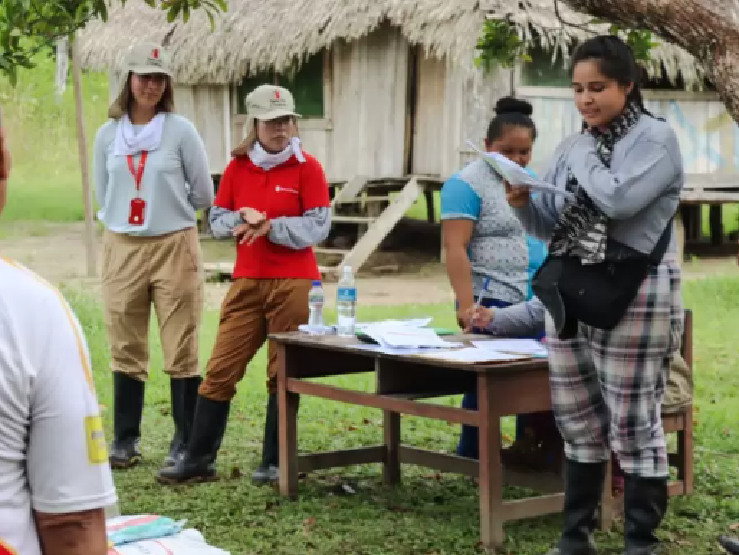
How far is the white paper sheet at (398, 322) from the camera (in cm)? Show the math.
Edge pixels: (354, 325), (431, 321)
Actual span: about 35.9 cm
Apparent span = sqrt((431 - 354)^2 + (325 - 321)^2) = 77 px
Focal length: about 1290 px
Depth = focal length * actual span / apparent span = 1290 * 35.9 / 77 = 601.4 cm
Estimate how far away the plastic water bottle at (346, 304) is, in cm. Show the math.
Edge pixels: (347, 264), (345, 335)
Actual span: about 34.1 cm
Apparent span = sqrt((347 - 345)^2 + (335 - 264)^2) = 71 px
Depth = focal length * actual span / apparent span = 1290 * 34.1 / 71 = 619.6 cm
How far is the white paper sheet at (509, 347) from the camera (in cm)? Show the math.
Edge pixels: (471, 340), (547, 350)
Actual span: about 32.7 cm
Apparent span = sqrt((547 - 471)^2 + (350 - 340)^2) = 77 px
Depth = focal length * actual span / apparent span = 1290 * 32.7 / 77 = 547.8 cm
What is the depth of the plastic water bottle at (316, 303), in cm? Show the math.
Edge pixels: (315, 280), (317, 333)
Actual span: about 25.5 cm
Apparent span = sqrt((317 - 315)^2 + (333 - 280)^2) = 53 px
Depth = focal length * actual span / apparent span = 1290 * 25.5 / 53 = 620.7 cm
